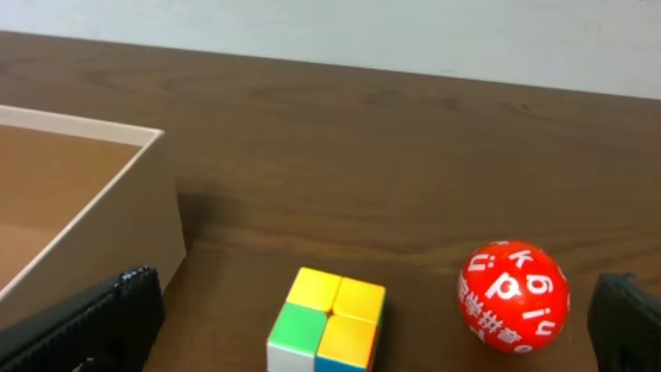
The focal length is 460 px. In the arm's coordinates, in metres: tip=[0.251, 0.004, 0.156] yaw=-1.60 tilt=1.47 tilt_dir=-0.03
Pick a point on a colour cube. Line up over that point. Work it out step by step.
Colour cube: at (324, 334)
Where the gripper would land: below the picture
Gap right in the picture ≈ -0.016 m
Gap up in the picture ≈ 0.076 m
Picture right, in the arm's axes = (cos(yaw), sin(yaw)) = (cos(-1.60), sin(-1.60)) = (-0.029, -1.000)
Picture up, in the arm's axes = (-sin(yaw), cos(yaw)) = (1.000, -0.029)
Move = gap right × picture right + gap up × picture up = -0.016 × (-0.029, -1.000) + 0.076 × (1.000, -0.029) = (0.076, 0.014) m
New position = tip + move = (0.251, 0.004) + (0.076, 0.014) = (0.327, 0.018) m
Length of the move = √(0.076² + 0.014²) = 0.077 m
Lined up to begin with (within 0.02 m)? 0.077 ≥ 0.02, so no
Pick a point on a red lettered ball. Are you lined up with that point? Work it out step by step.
Red lettered ball: at (514, 299)
Where the gripper would land: below the picture
Gap right in the picture ≈ 0.083 m
Gap up in the picture ≈ 0.101 m
Picture right, in the arm's axes = (cos(yaw), sin(yaw)) = (cos(-1.60), sin(-1.60)) = (-0.029, -1.000)
Picture up, in the arm's axes = (-sin(yaw), cos(yaw)) = (1.000, -0.029)
Move = gap right × picture right + gap up × picture up = 0.083 × (-0.029, -1.000) + 0.101 × (1.000, -0.029) = (0.099, -0.086) m
New position = tip + move = (0.251, 0.004) + (0.099, -0.086) = (0.350, -0.082) m
Length of the move = √(0.099² + (-0.086)²) = 0.131 m
Lined up (within 0.02 m)? 0.131 ≥ 0.02, so no
